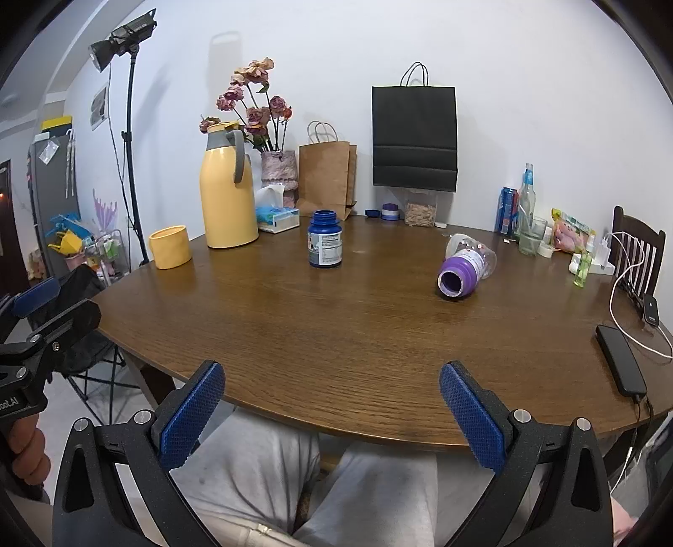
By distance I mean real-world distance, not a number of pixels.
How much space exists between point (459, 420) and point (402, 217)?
2.793 ft

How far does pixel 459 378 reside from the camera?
9.0 cm

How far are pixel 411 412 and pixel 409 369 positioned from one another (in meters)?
0.06

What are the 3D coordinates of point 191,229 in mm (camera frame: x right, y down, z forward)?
(-753, -294, 1201)

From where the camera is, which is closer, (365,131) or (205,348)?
(205,348)

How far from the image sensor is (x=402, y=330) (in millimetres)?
313

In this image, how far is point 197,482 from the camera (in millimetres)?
222

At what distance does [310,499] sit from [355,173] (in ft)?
3.05

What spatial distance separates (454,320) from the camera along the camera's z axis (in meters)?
0.33

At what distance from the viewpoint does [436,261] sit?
0.52 m

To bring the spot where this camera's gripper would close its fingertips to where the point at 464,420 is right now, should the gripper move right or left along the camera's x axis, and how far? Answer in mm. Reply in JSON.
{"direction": "right", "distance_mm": 49}

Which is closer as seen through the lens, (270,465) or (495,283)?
(270,465)

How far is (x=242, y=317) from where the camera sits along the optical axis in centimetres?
34.1

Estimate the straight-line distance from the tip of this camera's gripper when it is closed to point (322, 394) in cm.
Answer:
11.9

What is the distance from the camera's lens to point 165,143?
3.321 ft

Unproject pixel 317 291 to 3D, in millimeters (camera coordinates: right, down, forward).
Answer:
(-25, 10, 405)

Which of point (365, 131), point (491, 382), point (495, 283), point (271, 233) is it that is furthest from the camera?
point (365, 131)

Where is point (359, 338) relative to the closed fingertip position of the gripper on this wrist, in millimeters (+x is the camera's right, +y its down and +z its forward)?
(30, 27, 172)

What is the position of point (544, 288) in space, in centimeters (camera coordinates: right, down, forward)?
(43.5, 0.6, 40.3)

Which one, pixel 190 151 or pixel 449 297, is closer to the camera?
pixel 449 297

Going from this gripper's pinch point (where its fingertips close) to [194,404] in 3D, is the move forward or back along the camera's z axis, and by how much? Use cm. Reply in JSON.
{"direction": "back", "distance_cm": 5.2}

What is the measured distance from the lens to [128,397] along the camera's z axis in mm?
940

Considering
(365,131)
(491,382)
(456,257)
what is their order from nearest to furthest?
(491,382)
(456,257)
(365,131)

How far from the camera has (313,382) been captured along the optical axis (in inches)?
9.52

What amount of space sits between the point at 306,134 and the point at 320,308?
759mm

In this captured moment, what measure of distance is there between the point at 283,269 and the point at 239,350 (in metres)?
0.23

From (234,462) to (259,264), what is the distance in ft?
1.20
